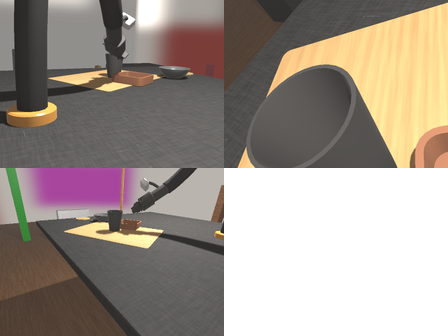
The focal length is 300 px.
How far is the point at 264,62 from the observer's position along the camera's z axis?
0.44 m

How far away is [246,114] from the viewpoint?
1.242ft

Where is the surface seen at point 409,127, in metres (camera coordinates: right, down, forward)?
(0.060, 0.036, 0.243)

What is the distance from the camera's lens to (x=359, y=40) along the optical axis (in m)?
0.35

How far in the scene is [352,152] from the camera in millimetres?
157

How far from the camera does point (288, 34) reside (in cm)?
46.0

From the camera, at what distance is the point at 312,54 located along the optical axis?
1.270 feet

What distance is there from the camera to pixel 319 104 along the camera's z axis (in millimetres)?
214

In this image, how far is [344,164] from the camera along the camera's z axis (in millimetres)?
156

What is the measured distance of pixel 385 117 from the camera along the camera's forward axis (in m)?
0.26
